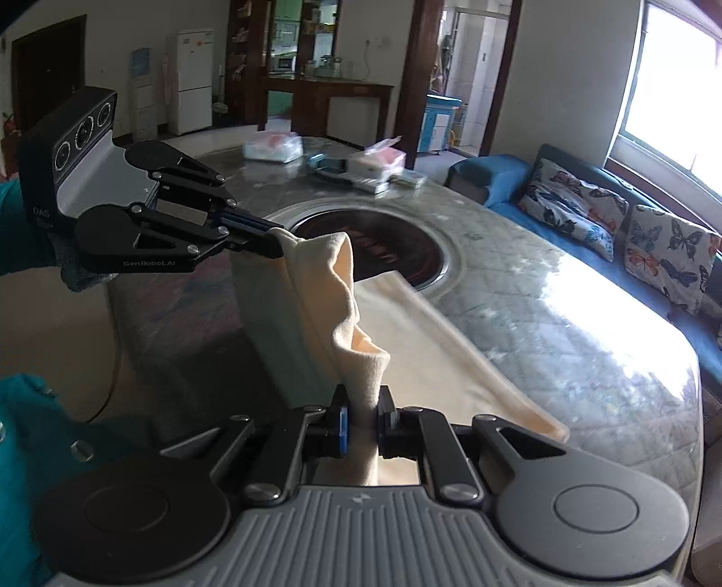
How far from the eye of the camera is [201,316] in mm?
338

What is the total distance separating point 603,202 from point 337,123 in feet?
7.262

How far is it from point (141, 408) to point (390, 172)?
0.629 metres

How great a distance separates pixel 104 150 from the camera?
0.160 m

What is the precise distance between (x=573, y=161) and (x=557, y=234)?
590 millimetres

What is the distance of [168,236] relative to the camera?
18.1 cm

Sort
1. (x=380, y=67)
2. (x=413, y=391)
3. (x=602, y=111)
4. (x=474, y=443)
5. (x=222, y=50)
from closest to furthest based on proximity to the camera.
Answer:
(x=474, y=443) < (x=413, y=391) < (x=602, y=111) < (x=380, y=67) < (x=222, y=50)

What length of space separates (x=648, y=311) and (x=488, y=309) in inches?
15.93

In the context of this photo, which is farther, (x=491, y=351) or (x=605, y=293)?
(x=605, y=293)

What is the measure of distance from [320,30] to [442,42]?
1.427m

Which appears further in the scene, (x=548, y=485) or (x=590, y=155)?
(x=590, y=155)

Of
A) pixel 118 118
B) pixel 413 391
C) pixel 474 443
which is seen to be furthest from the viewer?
pixel 118 118

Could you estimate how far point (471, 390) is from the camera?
304 millimetres

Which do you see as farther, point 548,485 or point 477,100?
point 477,100

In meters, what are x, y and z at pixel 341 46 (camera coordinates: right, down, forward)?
(-0.178, -2.418, 2.302)

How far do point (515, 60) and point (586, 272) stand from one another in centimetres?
192.0

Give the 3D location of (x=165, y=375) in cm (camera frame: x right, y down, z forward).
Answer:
(-18.6, 5.8, 27.5)

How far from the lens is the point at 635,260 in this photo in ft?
4.376

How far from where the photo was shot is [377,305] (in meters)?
0.380

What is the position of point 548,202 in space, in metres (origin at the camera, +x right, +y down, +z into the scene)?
(0.987, -0.592, 1.503)

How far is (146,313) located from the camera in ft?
1.076

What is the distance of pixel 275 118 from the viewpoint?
12.045 feet

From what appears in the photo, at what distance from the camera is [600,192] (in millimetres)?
1423
